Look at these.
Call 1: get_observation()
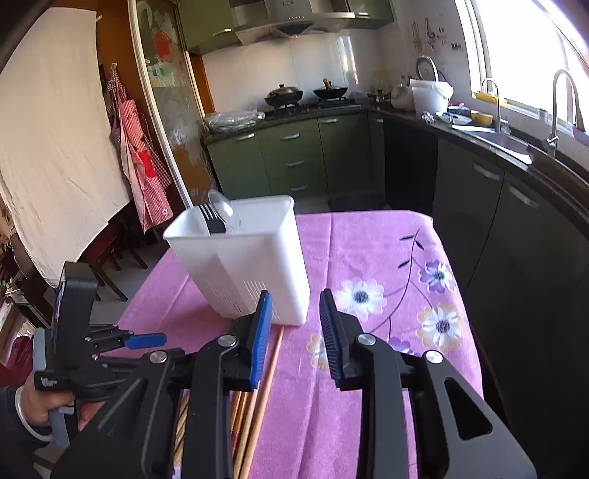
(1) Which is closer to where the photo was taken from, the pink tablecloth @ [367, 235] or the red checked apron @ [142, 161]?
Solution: The pink tablecloth.
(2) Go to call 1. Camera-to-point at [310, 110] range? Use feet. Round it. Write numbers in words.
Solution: Five feet.
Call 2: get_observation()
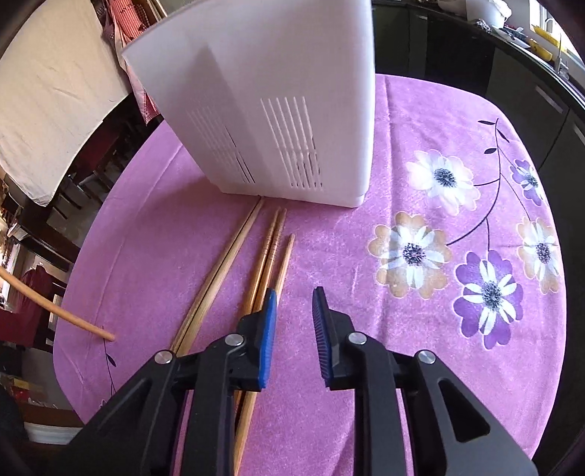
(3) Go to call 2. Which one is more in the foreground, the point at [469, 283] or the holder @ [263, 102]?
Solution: The holder @ [263, 102].
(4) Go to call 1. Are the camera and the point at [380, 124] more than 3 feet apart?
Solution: Yep.
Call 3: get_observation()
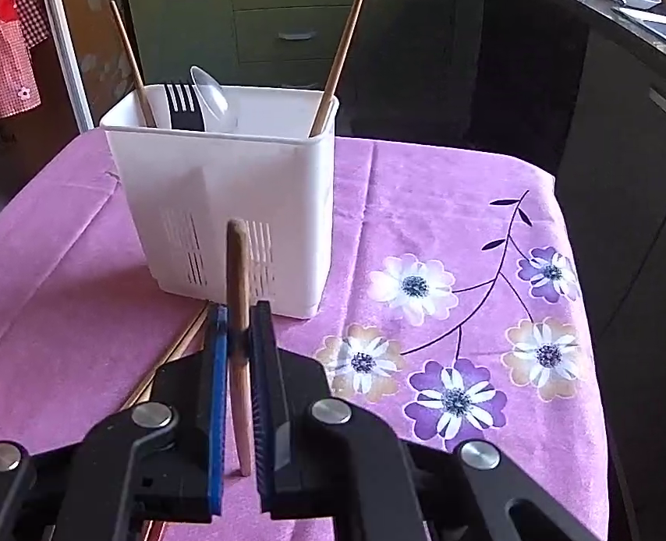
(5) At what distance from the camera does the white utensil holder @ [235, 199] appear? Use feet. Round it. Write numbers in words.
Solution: One foot.
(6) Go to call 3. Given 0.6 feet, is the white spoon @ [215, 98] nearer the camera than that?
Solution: Nope.
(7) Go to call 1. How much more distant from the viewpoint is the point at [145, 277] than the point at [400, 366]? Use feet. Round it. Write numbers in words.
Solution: Five feet.
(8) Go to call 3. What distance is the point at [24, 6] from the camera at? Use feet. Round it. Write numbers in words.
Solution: Three feet.
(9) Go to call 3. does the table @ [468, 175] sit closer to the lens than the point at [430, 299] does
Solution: Nope.
